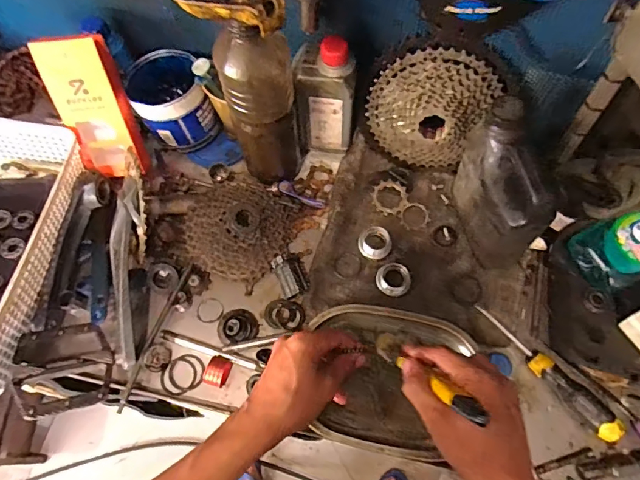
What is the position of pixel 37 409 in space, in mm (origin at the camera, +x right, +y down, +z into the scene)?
(-281, 168, 449)

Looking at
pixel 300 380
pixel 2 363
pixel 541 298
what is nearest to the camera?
pixel 300 380

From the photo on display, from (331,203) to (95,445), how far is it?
3.913 feet

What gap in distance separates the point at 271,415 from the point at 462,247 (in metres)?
0.329

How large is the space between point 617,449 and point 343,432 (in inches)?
12.17

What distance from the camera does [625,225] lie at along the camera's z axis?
0.482 metres

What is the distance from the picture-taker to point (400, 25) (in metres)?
0.492

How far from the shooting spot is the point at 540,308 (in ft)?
1.840

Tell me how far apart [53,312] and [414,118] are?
498mm

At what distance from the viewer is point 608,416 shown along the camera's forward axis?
484 millimetres

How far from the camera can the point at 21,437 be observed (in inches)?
48.40

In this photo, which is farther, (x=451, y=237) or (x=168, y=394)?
(x=451, y=237)

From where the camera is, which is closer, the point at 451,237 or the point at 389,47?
the point at 389,47

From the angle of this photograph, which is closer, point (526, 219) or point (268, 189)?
point (526, 219)

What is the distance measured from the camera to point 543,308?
0.561 meters

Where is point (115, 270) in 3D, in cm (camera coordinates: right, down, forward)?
(-23.9, 3.5, 52.7)

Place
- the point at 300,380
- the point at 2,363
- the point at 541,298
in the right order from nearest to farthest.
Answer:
1. the point at 300,380
2. the point at 2,363
3. the point at 541,298

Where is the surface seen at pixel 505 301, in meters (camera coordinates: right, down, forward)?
(0.236, 0.078, 0.563)

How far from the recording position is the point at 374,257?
589 millimetres

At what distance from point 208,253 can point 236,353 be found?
5.02 inches

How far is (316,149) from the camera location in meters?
0.640

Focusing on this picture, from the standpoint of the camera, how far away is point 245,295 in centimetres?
57.8

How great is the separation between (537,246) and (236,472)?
0.438 meters
